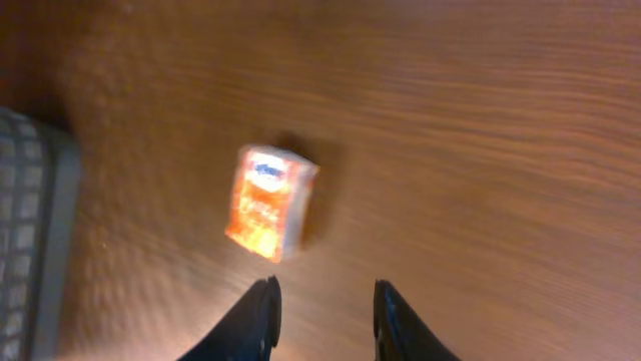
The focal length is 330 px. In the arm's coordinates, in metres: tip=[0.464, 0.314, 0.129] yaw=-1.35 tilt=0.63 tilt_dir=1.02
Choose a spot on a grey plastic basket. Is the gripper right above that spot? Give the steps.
Grey plastic basket: pixel (38, 149)
Where the gripper would land: (411, 233)
Offset right in the picture ≈ -0.385 m
Offset up in the picture ≈ 0.063 m
Picture right, in the arm's axes = (cos(yaw), sin(yaw)) = (cos(-1.35), sin(-1.35)) = (0.219, -0.976)
Picture up, in the arm's axes = (-sin(yaw), cos(yaw)) = (0.976, 0.219)
Move = offset right × picture right + offset up × picture up = -0.385 × (0.219, -0.976) + 0.063 × (0.976, 0.219) = (-0.023, 0.390) m
New position = tip + move = (0.464, 0.314) + (-0.023, 0.390) = (0.441, 0.704) m
Length of the move = √((-0.023)² + 0.390²) = 0.391 m
Lined up (within 0.02 m)? 0.391 ≥ 0.02, so no
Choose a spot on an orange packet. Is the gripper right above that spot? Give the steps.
Orange packet: pixel (274, 171)
Where the gripper would land: (411, 233)
Offset right in the picture ≈ -0.088 m
Offset up in the picture ≈ 0.039 m
Picture right, in the arm's axes = (cos(yaw), sin(yaw)) = (cos(-1.35), sin(-1.35)) = (0.219, -0.976)
Picture up, in the arm's axes = (-sin(yaw), cos(yaw)) = (0.976, 0.219)
Move = offset right × picture right + offset up × picture up = -0.088 × (0.219, -0.976) + 0.039 × (0.976, 0.219) = (0.019, 0.094) m
New position = tip + move = (0.464, 0.314) + (0.019, 0.094) = (0.483, 0.408) m
Length of the move = √(0.019² + 0.094²) = 0.096 m
Lined up (within 0.02 m)? 0.096 ≥ 0.02, so no
